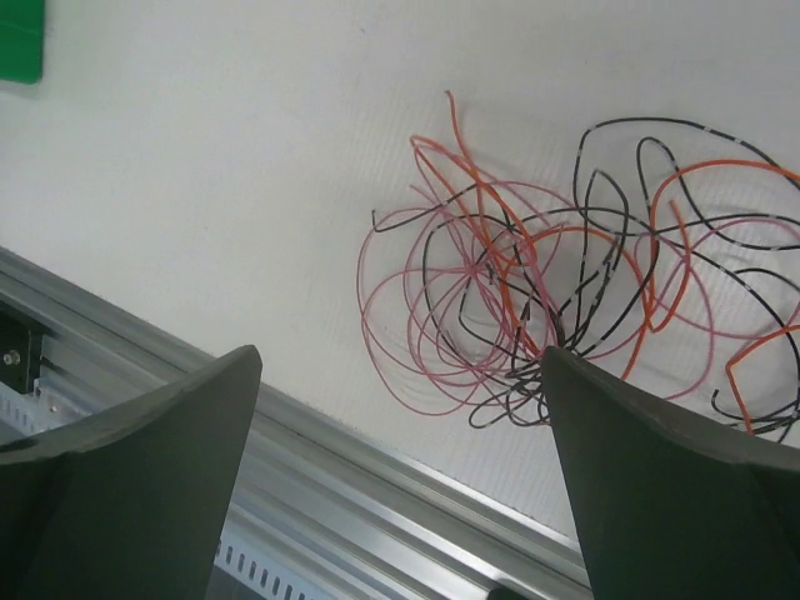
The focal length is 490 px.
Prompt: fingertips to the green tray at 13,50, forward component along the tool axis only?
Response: I'd say 26.8 cm.

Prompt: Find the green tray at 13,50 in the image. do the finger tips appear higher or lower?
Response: The finger tips are lower in the image.

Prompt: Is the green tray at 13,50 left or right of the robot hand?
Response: My answer: left.

